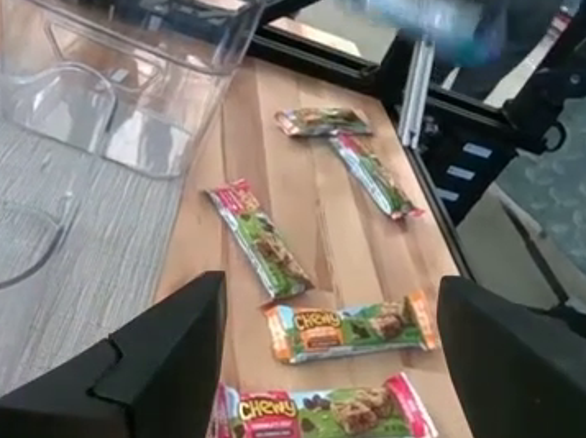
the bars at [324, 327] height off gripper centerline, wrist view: 5.4 inches down.
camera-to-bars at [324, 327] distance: 13.8 inches.
